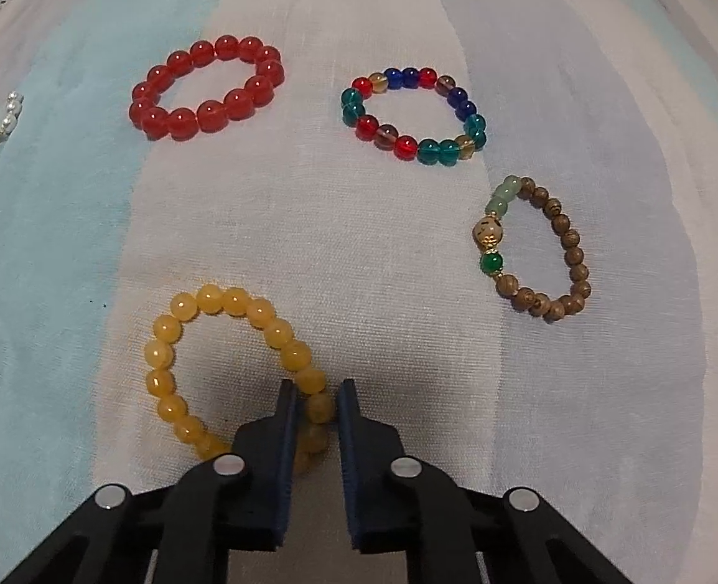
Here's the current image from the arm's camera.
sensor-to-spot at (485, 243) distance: 14.1 centimetres
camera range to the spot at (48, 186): 13.4 centimetres
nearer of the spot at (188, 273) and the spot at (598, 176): the spot at (188, 273)
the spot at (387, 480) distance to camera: 7.5 centimetres
